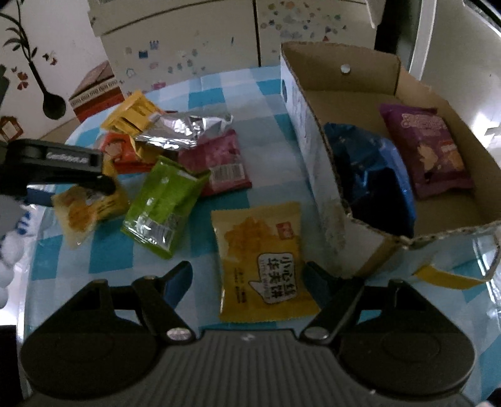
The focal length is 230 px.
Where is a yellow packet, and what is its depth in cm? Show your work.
Location: (261, 263)
Edges: (222, 268), (302, 259)
Size in pixels = sqrt((302 - 222)^2 + (268 - 259)^2) = 81 px
Physical size ≈ 5.6 cm
Distance from the camera = focal length * physical size / size in pixels = 230 * 5.6 / 81 = 15.9 cm
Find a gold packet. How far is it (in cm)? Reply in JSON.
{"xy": [133, 114], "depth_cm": 22.5}
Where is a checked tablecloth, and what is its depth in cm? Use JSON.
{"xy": [110, 260], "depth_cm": 18.7}
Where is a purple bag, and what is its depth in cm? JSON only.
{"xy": [426, 150], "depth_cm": 17.4}
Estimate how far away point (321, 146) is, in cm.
14.5
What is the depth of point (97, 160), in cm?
14.3
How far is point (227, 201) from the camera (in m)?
0.207
